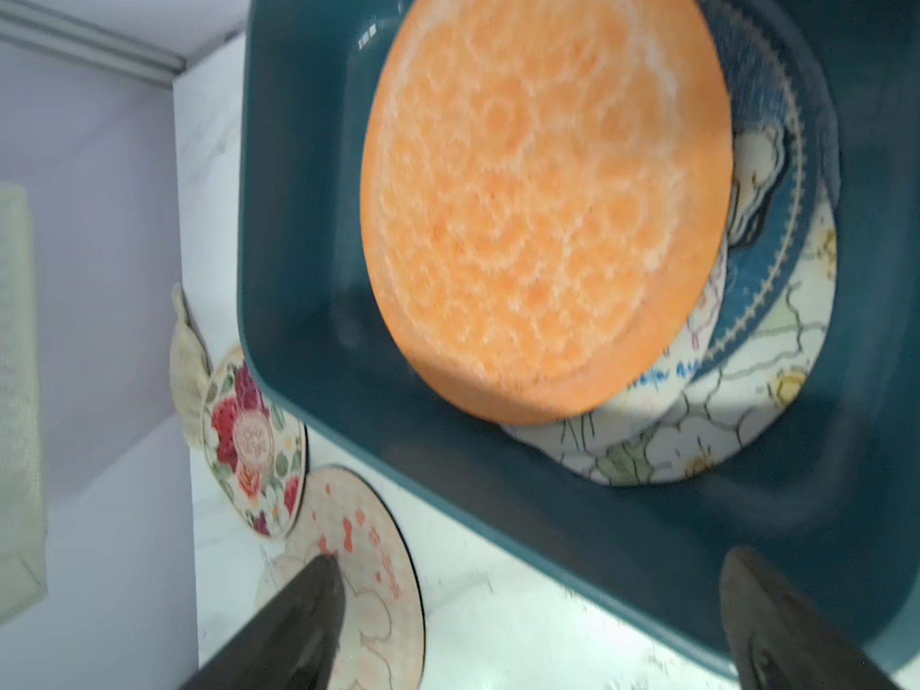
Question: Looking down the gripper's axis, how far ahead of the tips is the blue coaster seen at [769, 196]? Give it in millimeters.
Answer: roughly 112 mm

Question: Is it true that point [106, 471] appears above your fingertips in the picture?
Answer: yes

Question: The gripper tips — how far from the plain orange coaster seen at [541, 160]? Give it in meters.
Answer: roughly 0.158 m

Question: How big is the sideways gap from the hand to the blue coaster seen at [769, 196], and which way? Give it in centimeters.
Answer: right 8.8 cm

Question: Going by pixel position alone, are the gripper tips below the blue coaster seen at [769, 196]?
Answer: yes

